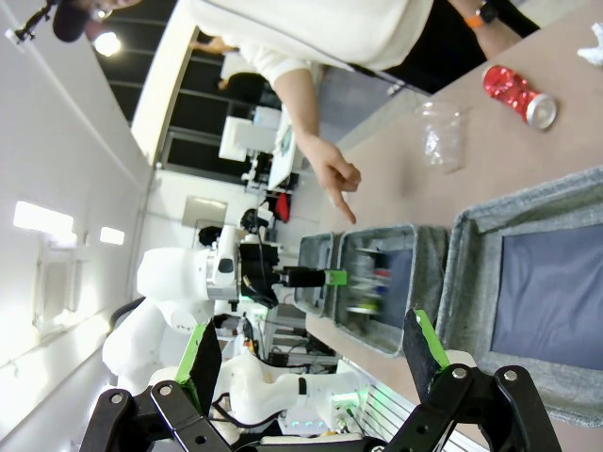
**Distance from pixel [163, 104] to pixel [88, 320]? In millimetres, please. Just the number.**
4032

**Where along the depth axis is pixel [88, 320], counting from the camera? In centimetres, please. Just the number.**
324.6

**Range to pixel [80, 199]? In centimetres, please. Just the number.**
294.2

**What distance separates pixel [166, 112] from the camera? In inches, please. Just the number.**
219.9

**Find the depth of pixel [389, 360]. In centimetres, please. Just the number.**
64.5

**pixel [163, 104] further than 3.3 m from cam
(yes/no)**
Yes.

